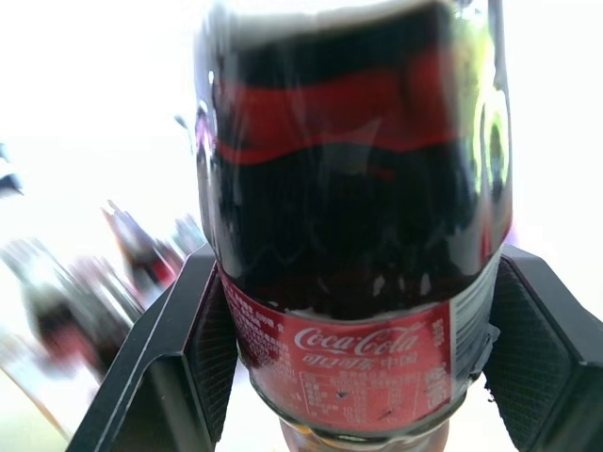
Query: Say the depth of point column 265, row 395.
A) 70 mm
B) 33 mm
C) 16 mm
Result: A) 70 mm
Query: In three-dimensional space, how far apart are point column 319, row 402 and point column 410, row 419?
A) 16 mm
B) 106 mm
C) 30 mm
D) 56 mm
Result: A) 16 mm
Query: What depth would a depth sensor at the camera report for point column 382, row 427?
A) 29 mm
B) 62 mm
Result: B) 62 mm
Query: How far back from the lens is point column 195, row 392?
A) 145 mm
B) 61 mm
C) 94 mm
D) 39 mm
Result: B) 61 mm
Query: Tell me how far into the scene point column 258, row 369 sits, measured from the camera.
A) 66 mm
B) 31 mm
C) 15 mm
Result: A) 66 mm
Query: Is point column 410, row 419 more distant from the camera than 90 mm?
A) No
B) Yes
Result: A) No
